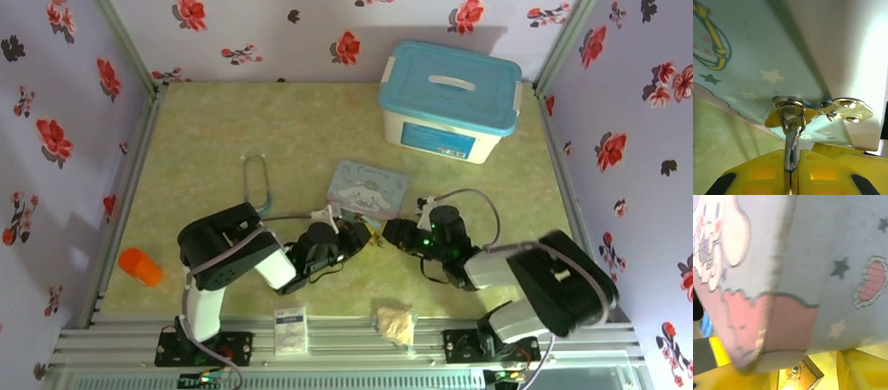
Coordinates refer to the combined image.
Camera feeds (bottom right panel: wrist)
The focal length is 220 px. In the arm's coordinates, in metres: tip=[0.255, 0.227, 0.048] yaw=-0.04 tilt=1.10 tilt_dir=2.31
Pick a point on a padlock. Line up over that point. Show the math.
Padlock: pixel (799, 382)
Where the gripper would land: (864, 351)
Error right in the image ~ -0.020 m
Error up in the image ~ -0.015 m
Image right, in the arm's axes = (cos(yaw), sin(yaw)) = (cos(-0.04), sin(-0.04)) = (0.999, -0.040)
Image up, in the arm's axes = (-sin(yaw), cos(yaw)) = (0.040, 0.999)
Move = error right * image right + error up * image up = -0.020 * (0.999, -0.040) + (-0.015) * (0.040, 0.999) = (-0.021, -0.014) m
Goal = tip + move = (0.255, 0.227) + (-0.021, -0.014) = (0.234, 0.213) m
Distance to move = sqrt((-0.021)**2 + (-0.014)**2) = 0.025 m
Already lined up (within 0.02 m)? 0.025 >= 0.02, so no
